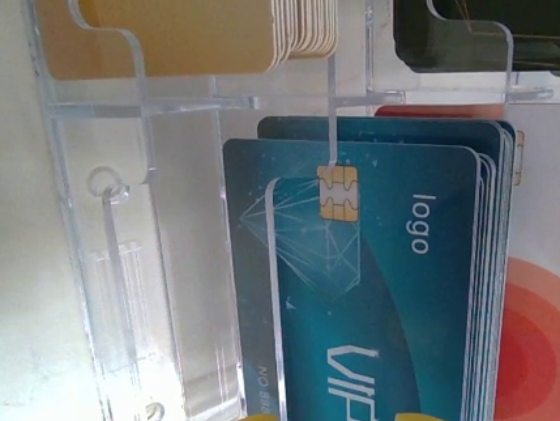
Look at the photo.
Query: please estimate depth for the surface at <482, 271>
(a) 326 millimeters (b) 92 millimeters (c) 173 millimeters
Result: (b) 92 millimeters
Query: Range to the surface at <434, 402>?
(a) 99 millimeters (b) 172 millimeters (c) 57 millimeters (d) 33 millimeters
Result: (a) 99 millimeters
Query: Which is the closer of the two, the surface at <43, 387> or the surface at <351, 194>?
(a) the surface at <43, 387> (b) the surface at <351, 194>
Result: (b) the surface at <351, 194>
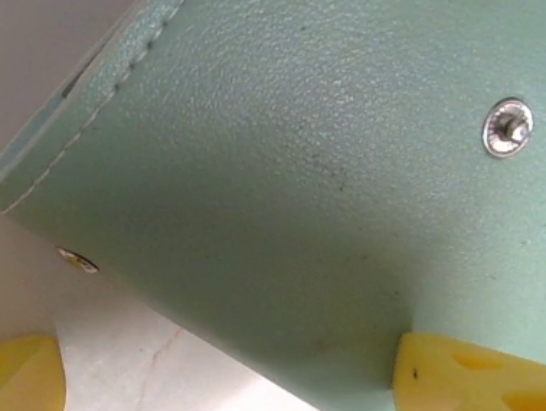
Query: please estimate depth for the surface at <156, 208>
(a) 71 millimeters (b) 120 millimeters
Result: (a) 71 millimeters
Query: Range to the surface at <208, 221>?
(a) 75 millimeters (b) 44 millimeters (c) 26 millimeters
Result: (a) 75 millimeters
